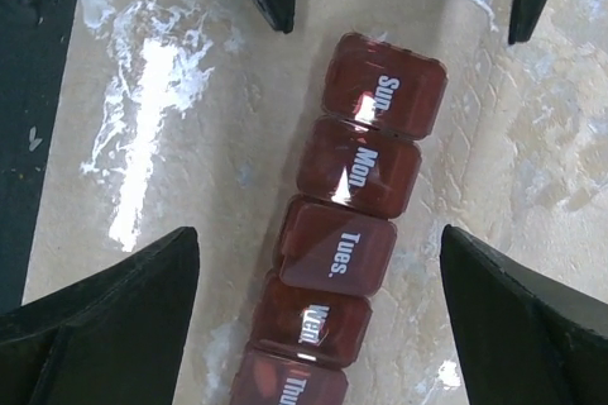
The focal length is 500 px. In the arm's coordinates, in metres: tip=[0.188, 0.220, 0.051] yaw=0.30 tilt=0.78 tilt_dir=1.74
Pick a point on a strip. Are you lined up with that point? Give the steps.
Strip: pixel (346, 234)
Spot straight below the gripper: (313, 228)
Offset right in the picture ≈ 0.011 m
Offset up in the picture ≈ -0.002 m
Picture right, in the arm's axes = (cos(yaw), sin(yaw)) = (cos(0.30), sin(0.30)) = (0.955, 0.296)
Picture up, in the arm's axes = (-sin(yaw), cos(yaw)) = (-0.296, 0.955)
Move = offset right · picture right + offset up · picture up = 0.011 · (0.955, 0.296) + (-0.002) · (-0.296, 0.955) = (0.011, 0.001) m
Target = tip + move = (0.188, 0.220) + (0.011, 0.001) = (0.199, 0.221) m
Length of the move = √(0.011² + 0.001²) = 0.011 m
Lined up (within 0.02 m)? 0.011 < 0.02, so yes
